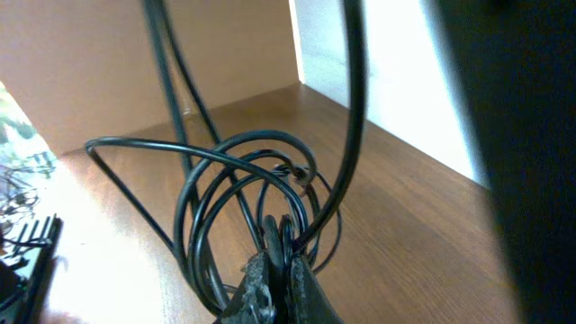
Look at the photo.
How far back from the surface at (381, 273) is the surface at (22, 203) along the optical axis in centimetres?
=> approximately 181.3 cm
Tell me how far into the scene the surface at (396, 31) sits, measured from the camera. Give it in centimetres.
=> approximately 58.3 cm
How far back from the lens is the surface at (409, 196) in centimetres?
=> approximately 52.2 cm
